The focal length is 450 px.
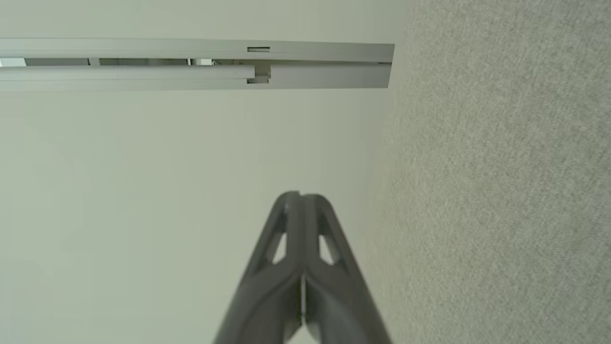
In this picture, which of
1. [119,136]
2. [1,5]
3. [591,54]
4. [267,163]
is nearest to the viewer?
[591,54]

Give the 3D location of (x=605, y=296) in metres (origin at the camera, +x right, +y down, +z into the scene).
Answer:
(0.106, 0.044, 0.162)

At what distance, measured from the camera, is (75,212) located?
76.4 cm

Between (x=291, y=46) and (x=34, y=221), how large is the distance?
1.760 feet

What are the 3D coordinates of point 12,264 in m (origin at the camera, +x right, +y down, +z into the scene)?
(-0.543, 0.172, 0.810)

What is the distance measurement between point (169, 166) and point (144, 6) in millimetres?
255

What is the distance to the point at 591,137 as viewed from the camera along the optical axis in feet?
0.541

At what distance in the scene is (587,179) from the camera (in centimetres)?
16.7

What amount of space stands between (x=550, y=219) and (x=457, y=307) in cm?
10.2

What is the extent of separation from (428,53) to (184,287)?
737 mm

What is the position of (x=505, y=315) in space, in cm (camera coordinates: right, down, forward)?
(9.6, 6.9, 22.0)

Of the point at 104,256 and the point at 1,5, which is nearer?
the point at 1,5

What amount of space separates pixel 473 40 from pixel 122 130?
58.5 cm

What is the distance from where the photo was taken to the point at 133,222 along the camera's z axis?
0.790 meters

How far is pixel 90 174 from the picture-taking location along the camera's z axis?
731 millimetres

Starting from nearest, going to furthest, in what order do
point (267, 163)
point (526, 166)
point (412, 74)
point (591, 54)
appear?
point (591, 54) < point (526, 166) < point (412, 74) < point (267, 163)

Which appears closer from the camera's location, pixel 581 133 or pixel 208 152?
pixel 581 133

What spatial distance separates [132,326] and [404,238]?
2.533 feet

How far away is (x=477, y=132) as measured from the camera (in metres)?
0.242

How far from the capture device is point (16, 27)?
1.991 ft

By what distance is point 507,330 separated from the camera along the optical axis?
0.719 feet

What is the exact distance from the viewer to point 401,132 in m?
0.368

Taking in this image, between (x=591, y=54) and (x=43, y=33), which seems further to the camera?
(x=43, y=33)
